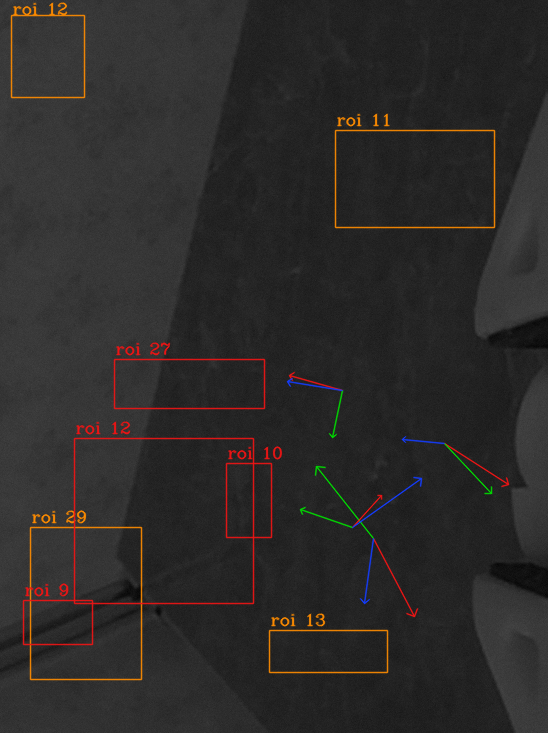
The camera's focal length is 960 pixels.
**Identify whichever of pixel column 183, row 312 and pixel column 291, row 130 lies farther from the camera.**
pixel column 183, row 312

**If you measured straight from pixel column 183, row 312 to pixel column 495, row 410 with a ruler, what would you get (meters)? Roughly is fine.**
0.28

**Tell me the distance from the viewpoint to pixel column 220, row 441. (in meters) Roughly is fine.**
0.74

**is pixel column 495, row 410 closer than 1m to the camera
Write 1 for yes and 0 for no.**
1

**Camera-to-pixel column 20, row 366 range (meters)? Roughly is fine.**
0.67

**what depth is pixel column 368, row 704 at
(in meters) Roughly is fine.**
0.68

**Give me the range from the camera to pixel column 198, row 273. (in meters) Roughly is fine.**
0.72

